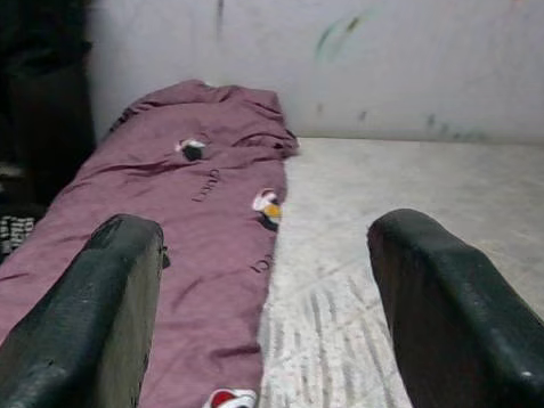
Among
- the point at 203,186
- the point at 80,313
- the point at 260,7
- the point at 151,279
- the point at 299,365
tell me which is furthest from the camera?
the point at 260,7

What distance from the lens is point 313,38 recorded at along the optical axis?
3.938ft

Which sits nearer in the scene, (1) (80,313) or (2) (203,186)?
(1) (80,313)

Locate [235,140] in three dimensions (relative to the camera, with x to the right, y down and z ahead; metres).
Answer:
(-0.088, -0.149, 1.092)

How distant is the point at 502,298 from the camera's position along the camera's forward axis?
68 millimetres

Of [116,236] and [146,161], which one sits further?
[146,161]

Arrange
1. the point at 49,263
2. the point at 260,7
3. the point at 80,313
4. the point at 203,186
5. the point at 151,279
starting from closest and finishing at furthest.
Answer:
the point at 80,313 → the point at 151,279 → the point at 49,263 → the point at 203,186 → the point at 260,7

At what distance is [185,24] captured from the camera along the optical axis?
119.7 centimetres

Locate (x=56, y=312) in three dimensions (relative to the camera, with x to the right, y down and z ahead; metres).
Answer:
(-0.030, 0.015, 0.062)

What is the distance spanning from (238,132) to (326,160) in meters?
0.226

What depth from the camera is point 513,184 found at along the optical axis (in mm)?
1050

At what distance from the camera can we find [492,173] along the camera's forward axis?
1.100 m

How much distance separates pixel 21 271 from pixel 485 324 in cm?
78.0

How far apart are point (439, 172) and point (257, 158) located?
1.389 ft

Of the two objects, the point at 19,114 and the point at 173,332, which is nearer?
the point at 173,332

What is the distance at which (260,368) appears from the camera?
562 mm

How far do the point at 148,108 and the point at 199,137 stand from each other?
8.03 inches

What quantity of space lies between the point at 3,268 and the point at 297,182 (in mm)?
598

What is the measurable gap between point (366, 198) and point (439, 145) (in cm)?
41.0

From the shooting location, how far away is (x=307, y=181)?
104.0cm

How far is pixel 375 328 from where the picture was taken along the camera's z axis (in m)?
0.638

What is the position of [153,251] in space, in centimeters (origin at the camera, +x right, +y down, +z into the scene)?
(-2.3, 0.9, 8.9)

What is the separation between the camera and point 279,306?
67.2 centimetres
